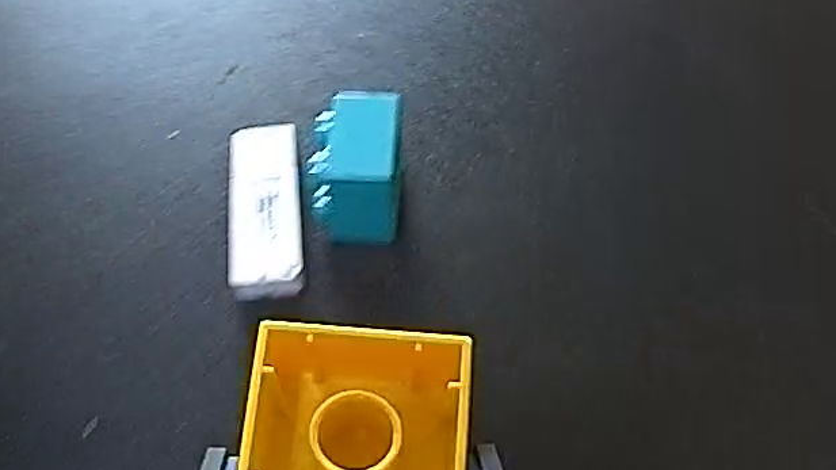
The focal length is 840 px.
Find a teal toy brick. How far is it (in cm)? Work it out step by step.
Pixel: (355, 178)
Endpoints: (353, 91), (353, 241)
Apparent size = 241 - 91 = 150 px
Physical size: about 4.4 cm
Depth = focal length * physical size / apparent size = 840 * 4.4 / 150 = 24.6 cm
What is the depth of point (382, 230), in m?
0.245
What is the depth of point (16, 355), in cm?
23.7
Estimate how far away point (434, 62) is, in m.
0.291
